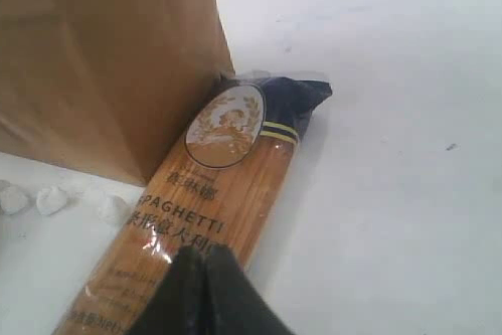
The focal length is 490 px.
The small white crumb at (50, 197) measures 2.1 centimeters across.
